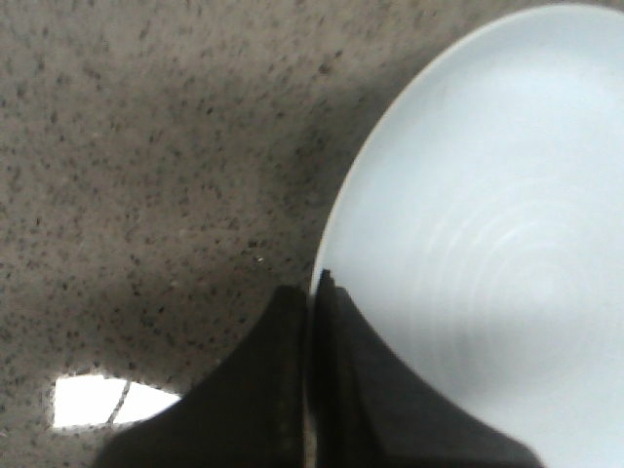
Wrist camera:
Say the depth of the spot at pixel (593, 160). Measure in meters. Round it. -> It's about 0.17 meters away.
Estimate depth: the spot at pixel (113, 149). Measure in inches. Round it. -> Around 6 inches.
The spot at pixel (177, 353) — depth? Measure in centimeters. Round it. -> It's 16 centimeters away.
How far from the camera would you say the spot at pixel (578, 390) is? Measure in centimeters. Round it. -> Maybe 17 centimeters.
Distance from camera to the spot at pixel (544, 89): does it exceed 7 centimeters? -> yes
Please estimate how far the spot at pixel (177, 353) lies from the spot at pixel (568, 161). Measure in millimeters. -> roughly 152 millimeters
